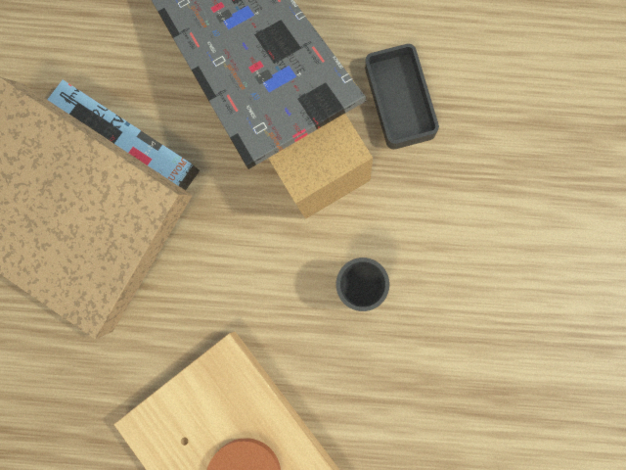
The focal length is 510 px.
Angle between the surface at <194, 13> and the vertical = 74 degrees
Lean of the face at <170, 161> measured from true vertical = 90 degrees
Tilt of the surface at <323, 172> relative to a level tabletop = 0 degrees
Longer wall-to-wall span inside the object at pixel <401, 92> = 6.2 cm
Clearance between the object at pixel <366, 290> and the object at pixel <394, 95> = 8.1 cm
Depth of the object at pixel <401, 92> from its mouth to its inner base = 1.1 cm
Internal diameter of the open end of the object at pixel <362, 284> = 2.7 cm
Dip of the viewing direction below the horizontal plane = 81 degrees
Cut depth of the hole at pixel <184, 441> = 0.5 cm
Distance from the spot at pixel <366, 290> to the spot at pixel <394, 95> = 13.8 cm
